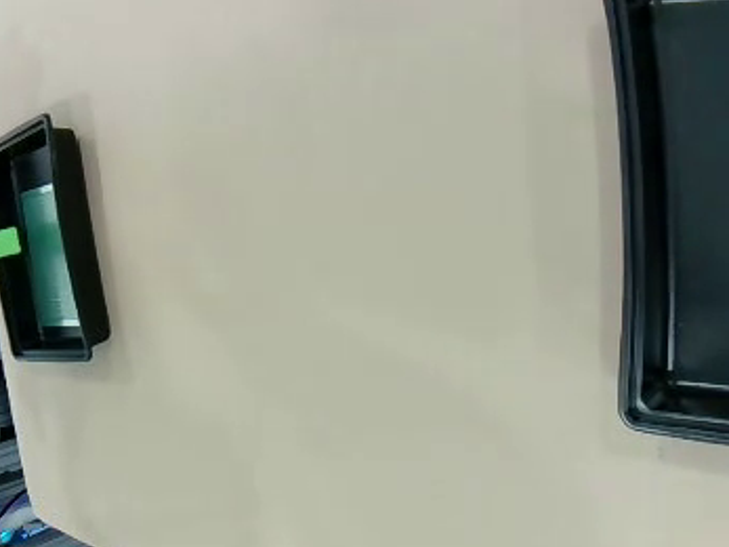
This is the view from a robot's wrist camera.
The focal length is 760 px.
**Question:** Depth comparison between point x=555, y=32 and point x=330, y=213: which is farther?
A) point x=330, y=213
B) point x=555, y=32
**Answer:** A

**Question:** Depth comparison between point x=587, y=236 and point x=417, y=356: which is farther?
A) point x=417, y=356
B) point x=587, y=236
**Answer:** A

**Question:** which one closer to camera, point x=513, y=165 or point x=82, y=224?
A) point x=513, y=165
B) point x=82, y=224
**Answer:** A

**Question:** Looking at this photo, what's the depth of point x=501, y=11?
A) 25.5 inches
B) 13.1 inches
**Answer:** B

